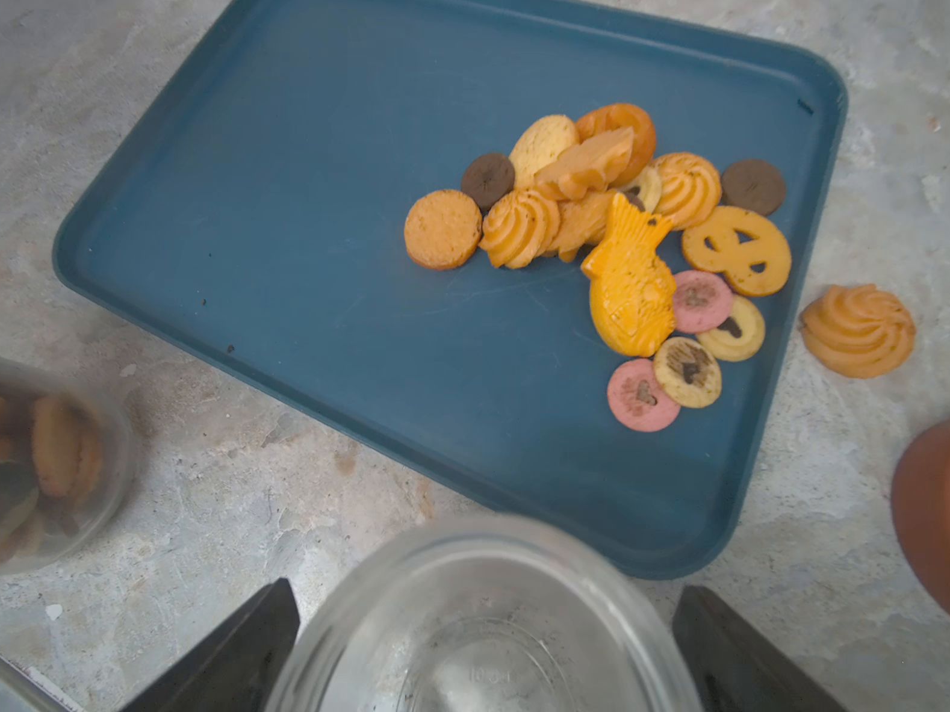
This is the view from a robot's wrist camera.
[request] Report the blue tray at (335,101)'s offset above or below the gripper's aim line in the gripper's frame. Use a full sentence.
[reply] Measured in the wrist cam image, the blue tray at (335,101)'s vertical distance from the end effector's aim line is 117 millimetres up.
[request] How close are the fingertips to the jar at (26,439), distance-wise? Use a full sentence.
[reply] The straight-line distance between the gripper tips and the jar at (26,439) is 201 millimetres.
[request] The blue tray at (335,101) sideways from the fingers: how far? Use a full sentence.
[reply] The left/right displacement of the blue tray at (335,101) relative to the tool tip is 96 millimetres left.
